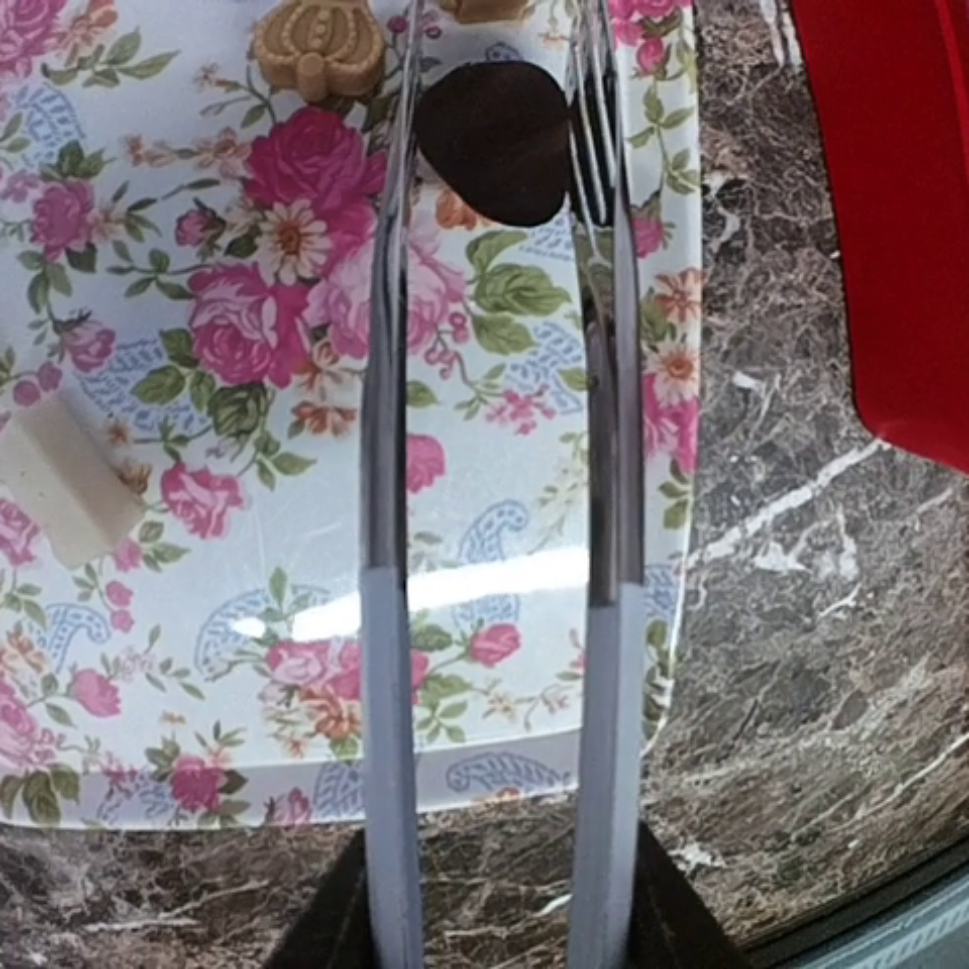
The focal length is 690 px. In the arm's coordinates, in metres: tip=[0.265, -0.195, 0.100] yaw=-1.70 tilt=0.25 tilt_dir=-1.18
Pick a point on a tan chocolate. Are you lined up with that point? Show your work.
Tan chocolate: at (321, 49)
Where the gripper would land: (424, 611)
Offset right in the picture ≈ -0.018 m
Offset up in the picture ≈ 0.128 m
Picture right, in the arm's axes = (cos(yaw), sin(yaw)) = (cos(-1.70), sin(-1.70)) = (-0.129, -0.992)
Picture up, in the arm's axes = (-sin(yaw), cos(yaw)) = (0.992, -0.129)
Move = offset right × picture right + offset up × picture up = -0.018 × (-0.129, -0.992) + 0.128 × (0.992, -0.129) = (0.129, 0.001) m
Goal = tip + move = (0.265, -0.195) + (0.129, 0.001) = (0.394, -0.194) m
Distance to move = √(0.129² + 0.001²) = 0.129 m
Lined up (within 0.02 m)? 0.129 ≥ 0.02, so no
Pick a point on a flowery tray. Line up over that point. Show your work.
Flowery tray: at (87, 176)
Where the gripper would land: (424, 611)
Offset right in the picture ≈ -0.071 m
Offset up in the picture ≈ 0.110 m
Picture right, in the arm's axes = (cos(yaw), sin(yaw)) = (cos(-1.70), sin(-1.70)) = (-0.129, -0.992)
Picture up, in the arm's axes = (-sin(yaw), cos(yaw)) = (0.992, -0.129)
Move = offset right × picture right + offset up × picture up = -0.071 × (-0.129, -0.992) + 0.110 × (0.992, -0.129) = (0.118, 0.056) m
Goal = tip + move = (0.265, -0.195) + (0.118, 0.056) = (0.383, -0.139) m
Distance to move = √(0.118² + 0.056²) = 0.131 m
Lined up already (within 0.02 m)? 0.131 ≥ 0.02, so no
